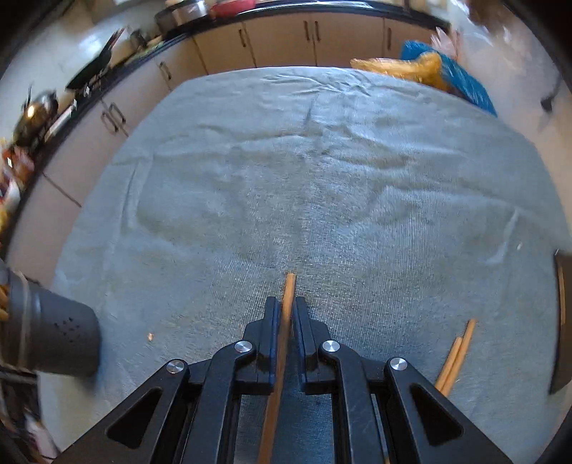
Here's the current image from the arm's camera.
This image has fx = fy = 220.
What distance is the point at [291, 167] from the camera at?

Close to 17 cm.

From where the camera sits, does the point at [413, 231] lie nearer than the point at [164, 223]?

yes

Please tell me the depth of the point at [362, 248] as seen from the camera.

13 cm.

Please determine how far apart the point at [198, 159] and the point at [285, 174] are.

9 cm or so.

How far from the camera would you say the point at [285, 174] is?

Estimated at 17 cm.

